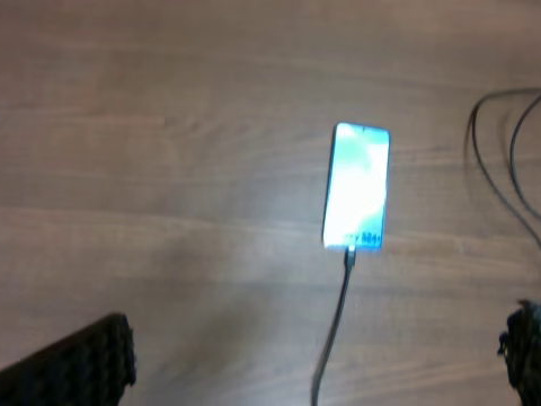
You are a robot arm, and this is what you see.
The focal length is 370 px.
- Is the separation between the phone and the tool tip below 30 inches? (Y/N)
- Y
